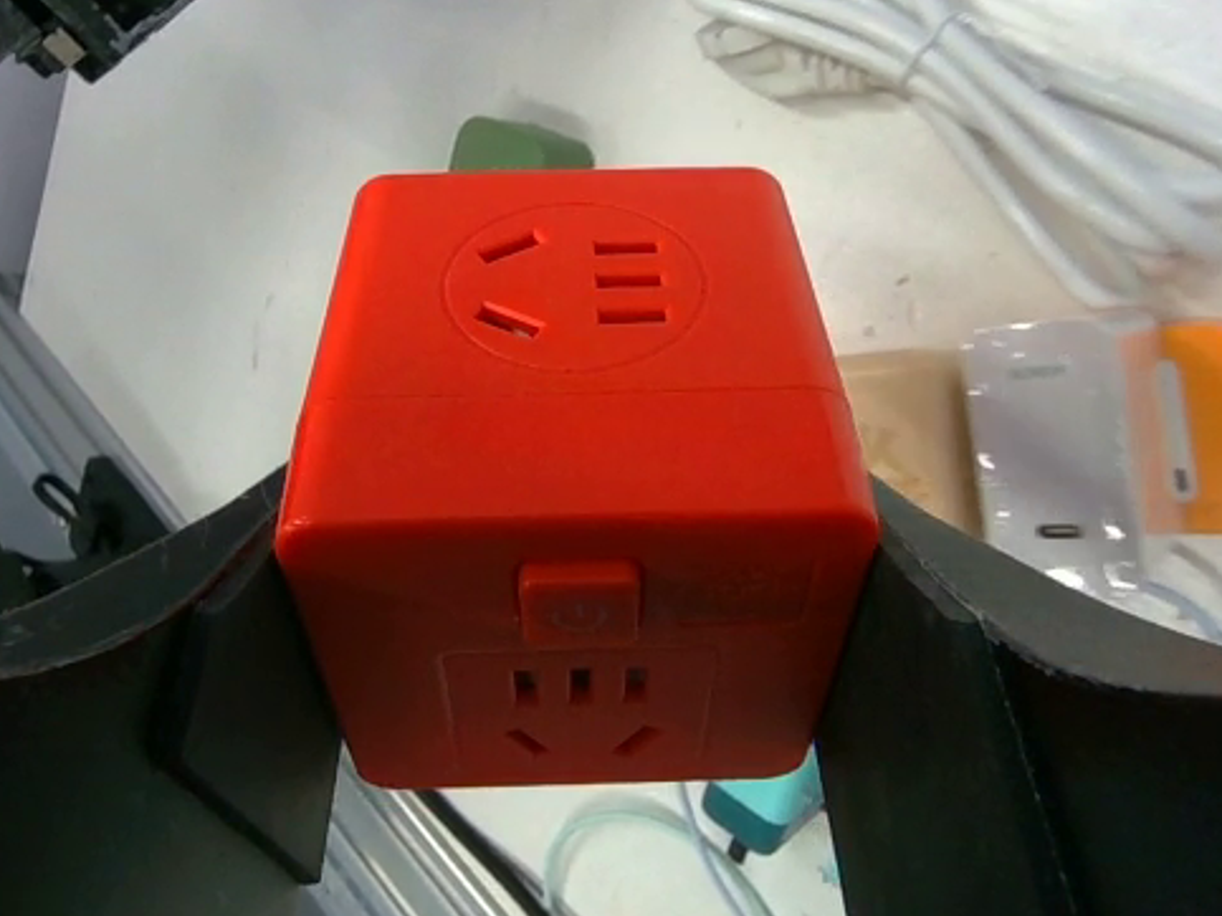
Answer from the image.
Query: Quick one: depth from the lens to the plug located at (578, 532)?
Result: 9.4 centimeters
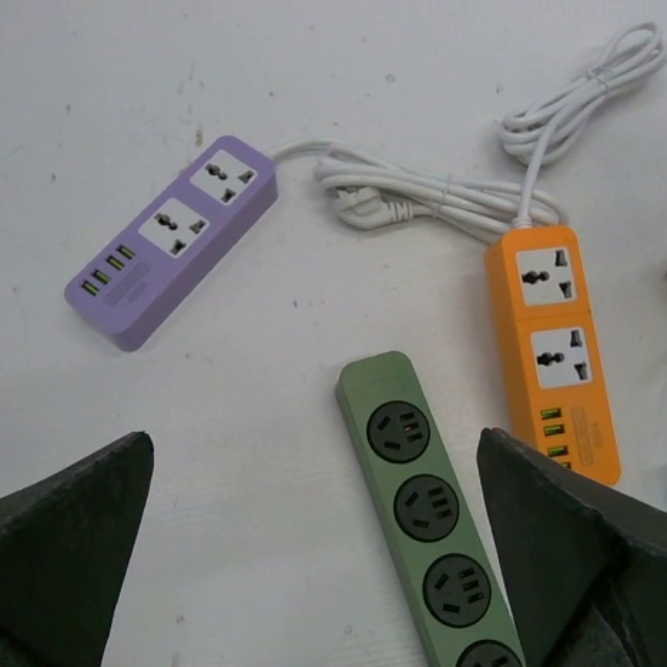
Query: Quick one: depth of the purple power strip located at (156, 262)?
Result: 34.3 centimeters
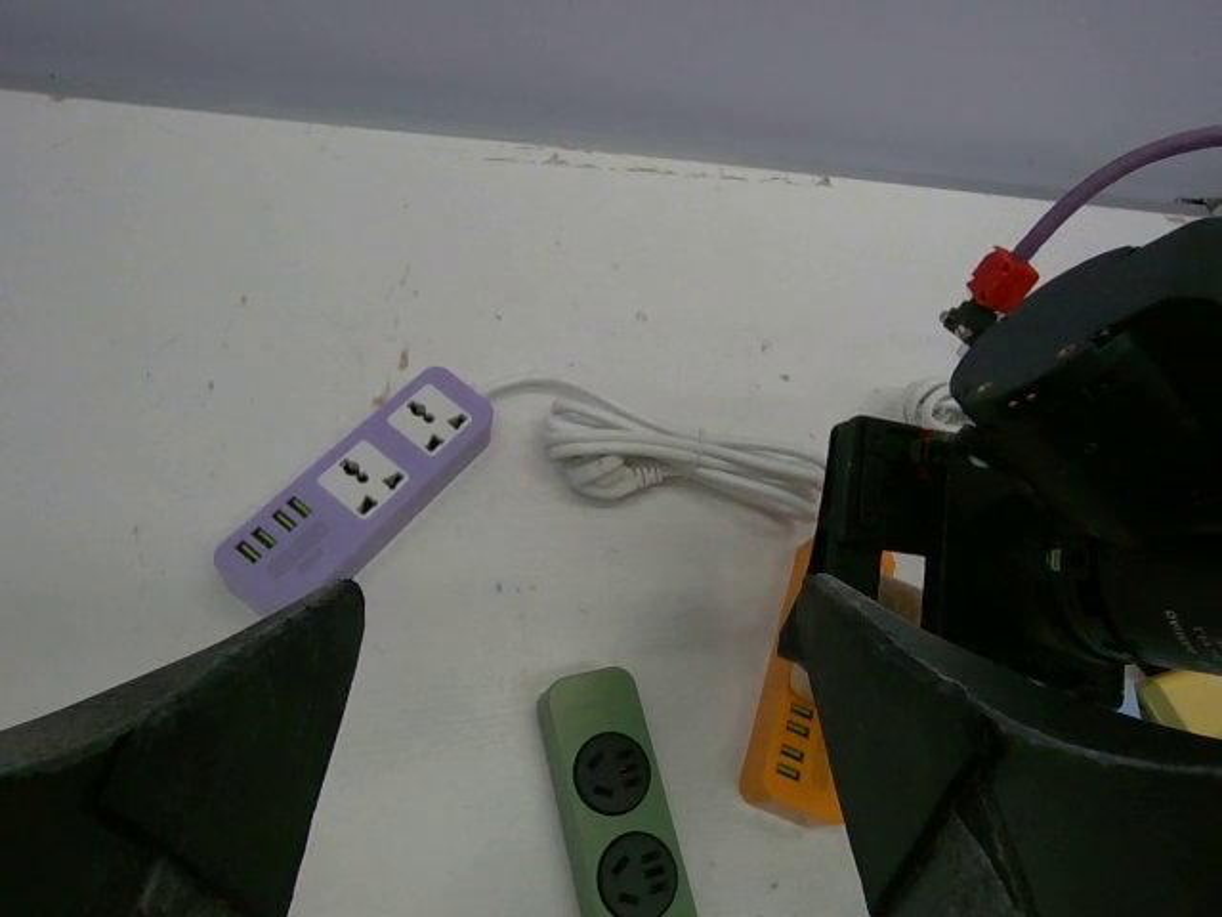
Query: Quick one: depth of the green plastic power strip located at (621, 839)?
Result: 33.1 centimeters
